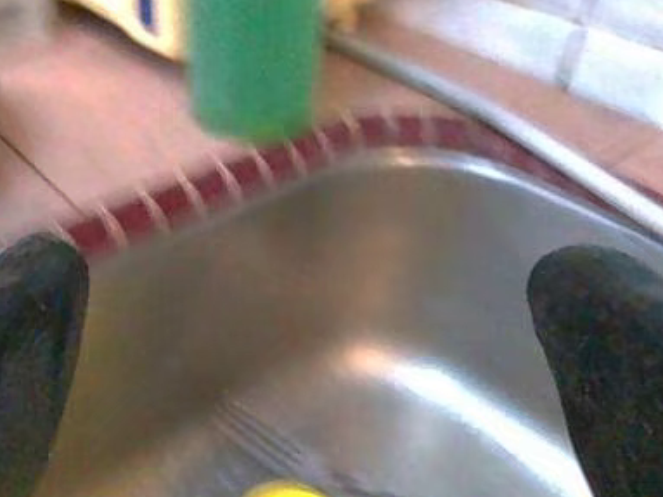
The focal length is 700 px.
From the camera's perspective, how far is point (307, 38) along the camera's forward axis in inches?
11.64

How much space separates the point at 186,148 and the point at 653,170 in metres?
0.211

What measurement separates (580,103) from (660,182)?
0.248ft

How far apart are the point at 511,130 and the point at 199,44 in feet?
0.493

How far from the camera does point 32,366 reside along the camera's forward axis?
75 millimetres

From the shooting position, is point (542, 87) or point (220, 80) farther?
point (542, 87)

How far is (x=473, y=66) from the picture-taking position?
404 millimetres

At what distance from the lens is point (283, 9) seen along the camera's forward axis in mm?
280

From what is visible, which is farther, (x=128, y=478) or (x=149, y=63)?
(x=149, y=63)

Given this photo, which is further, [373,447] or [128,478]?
[373,447]

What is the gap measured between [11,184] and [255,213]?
0.340 feet

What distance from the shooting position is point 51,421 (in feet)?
0.279

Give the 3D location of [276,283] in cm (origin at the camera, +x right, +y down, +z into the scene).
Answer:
(-2.8, 1.7, 33.6)

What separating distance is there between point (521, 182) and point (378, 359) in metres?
0.125

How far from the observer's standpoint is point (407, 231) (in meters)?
0.351

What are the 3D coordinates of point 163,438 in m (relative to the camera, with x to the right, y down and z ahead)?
(-0.080, 0.090, 0.324)

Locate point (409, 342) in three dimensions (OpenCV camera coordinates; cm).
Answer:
(4.1, 5.1, 38.5)

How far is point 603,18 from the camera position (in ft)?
1.194

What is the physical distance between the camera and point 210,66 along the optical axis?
29.9 centimetres

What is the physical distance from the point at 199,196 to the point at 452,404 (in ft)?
0.617

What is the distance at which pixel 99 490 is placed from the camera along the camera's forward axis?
0.994 ft
